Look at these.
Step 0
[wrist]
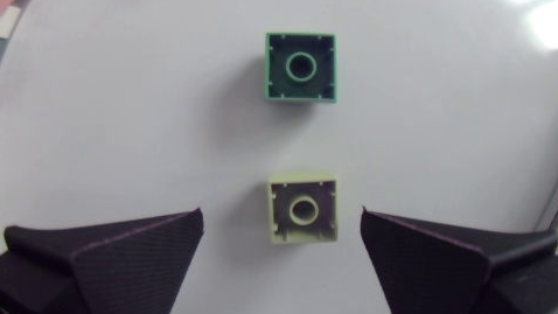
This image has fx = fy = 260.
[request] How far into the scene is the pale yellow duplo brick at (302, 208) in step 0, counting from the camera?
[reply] The pale yellow duplo brick at (302, 208) in step 0 is at a depth of 12.2 cm.
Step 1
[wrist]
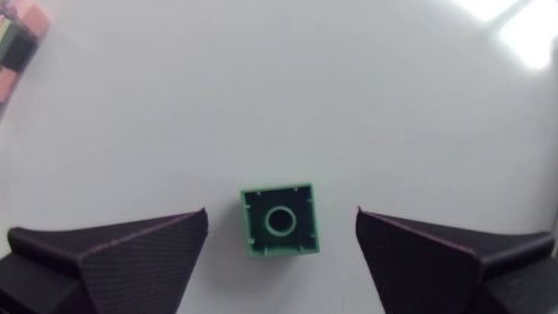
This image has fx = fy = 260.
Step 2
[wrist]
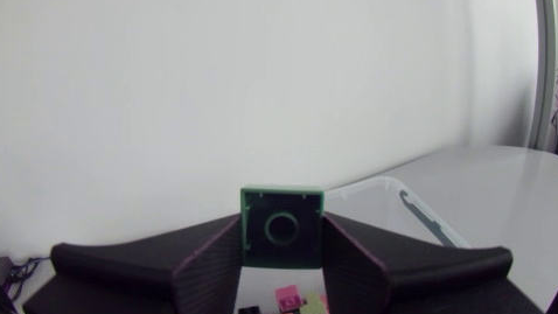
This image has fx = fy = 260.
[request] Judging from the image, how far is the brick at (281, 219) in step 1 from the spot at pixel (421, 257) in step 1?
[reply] The Euclidean distance from the brick at (281, 219) in step 1 to the spot at pixel (421, 257) in step 1 measures 6.5 cm.
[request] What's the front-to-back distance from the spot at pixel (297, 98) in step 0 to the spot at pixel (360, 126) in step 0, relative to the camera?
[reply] Compared with the spot at pixel (297, 98) in step 0, the spot at pixel (360, 126) in step 0 is farther from the lens by 2.3 cm.
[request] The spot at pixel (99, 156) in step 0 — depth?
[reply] The estimated depth of the spot at pixel (99, 156) in step 0 from the camera is 14.2 cm.
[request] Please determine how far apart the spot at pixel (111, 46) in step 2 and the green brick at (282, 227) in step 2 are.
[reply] Straight-line distance, the spot at pixel (111, 46) in step 2 to the green brick at (282, 227) in step 2: 48.3 cm.
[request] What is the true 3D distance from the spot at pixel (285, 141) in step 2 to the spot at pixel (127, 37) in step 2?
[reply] The vector from the spot at pixel (285, 141) in step 2 to the spot at pixel (127, 37) in step 2 has a length of 38.3 cm.
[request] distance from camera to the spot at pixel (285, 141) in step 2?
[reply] The spot at pixel (285, 141) in step 2 is at a depth of 56.1 cm.
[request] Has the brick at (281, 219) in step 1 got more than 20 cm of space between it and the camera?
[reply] no
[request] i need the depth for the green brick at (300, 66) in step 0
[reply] The estimated depth of the green brick at (300, 66) in step 0 from the camera is 11.6 cm.
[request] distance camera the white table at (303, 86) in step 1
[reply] The depth of the white table at (303, 86) in step 1 is 13.9 cm.
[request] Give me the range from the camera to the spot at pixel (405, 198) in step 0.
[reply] From where the picture was taken, the spot at pixel (405, 198) in step 0 is about 13.8 cm away.
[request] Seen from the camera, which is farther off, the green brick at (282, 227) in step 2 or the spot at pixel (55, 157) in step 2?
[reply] In terms of distance to the camera, between the green brick at (282, 227) in step 2 and the spot at pixel (55, 157) in step 2 the larger belongs to the spot at pixel (55, 157) in step 2.
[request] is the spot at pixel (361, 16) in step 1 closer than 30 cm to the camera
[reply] yes
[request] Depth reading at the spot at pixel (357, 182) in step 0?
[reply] From the lens, the spot at pixel (357, 182) in step 0 is about 13.8 cm away.
